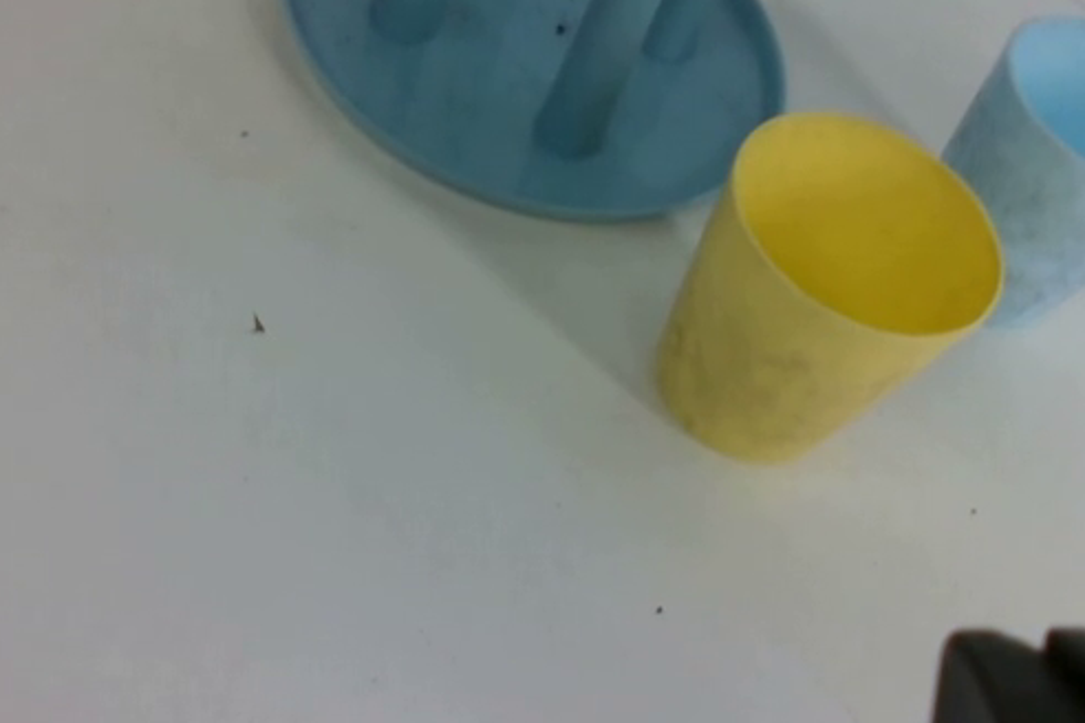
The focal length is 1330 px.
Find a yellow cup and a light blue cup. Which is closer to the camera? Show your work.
Yellow cup: pixel (847, 263), depth ~ 40.2 cm
Light blue cup: pixel (1083, 115), depth ~ 45.2 cm
Depths: 40.2 < 45.2
Closer to the camera: yellow cup
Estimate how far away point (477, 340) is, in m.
0.405
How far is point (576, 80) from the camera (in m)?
0.434
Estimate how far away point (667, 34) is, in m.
0.492
